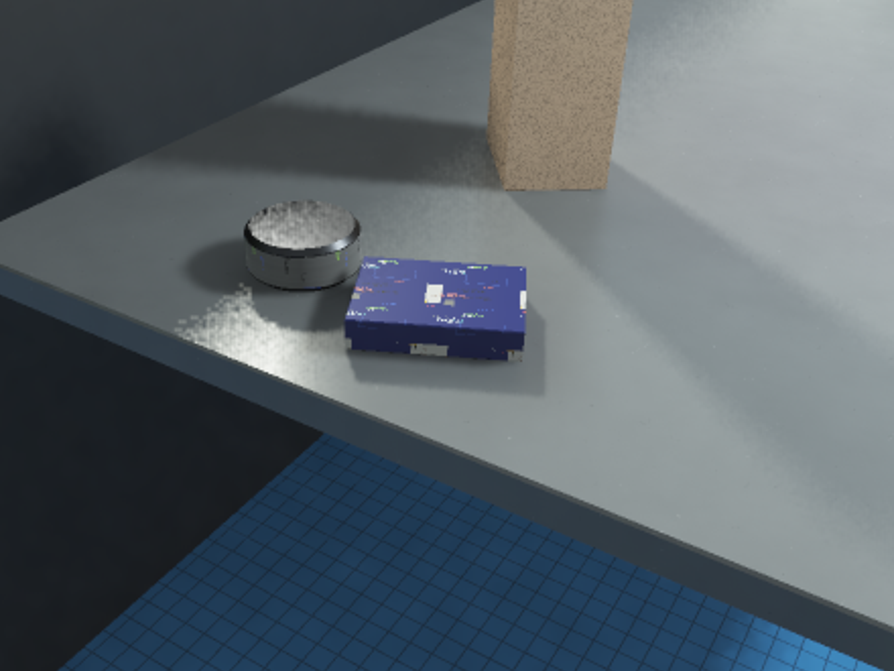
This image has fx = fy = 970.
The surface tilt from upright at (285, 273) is 0 deg.
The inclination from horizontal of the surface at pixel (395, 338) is 90 deg.
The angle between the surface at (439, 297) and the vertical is 90 deg.
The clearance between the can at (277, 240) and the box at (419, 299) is 0.010 meters.
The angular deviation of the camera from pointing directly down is 57 deg.
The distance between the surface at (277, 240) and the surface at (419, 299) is 0.117 meters.
